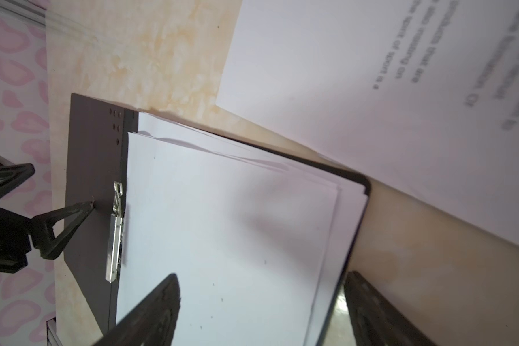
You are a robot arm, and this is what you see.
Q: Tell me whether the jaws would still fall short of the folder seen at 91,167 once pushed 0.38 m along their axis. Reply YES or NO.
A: NO
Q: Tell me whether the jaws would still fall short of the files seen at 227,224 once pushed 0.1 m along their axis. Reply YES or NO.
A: NO
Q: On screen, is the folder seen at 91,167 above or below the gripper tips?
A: above
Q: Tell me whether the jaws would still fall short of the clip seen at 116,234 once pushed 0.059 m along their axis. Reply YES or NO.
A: YES
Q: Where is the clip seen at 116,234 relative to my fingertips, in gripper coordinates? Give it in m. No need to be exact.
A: left 0.17 m / down 0.07 m / forward 0.11 m
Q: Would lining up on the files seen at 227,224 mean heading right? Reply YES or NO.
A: NO
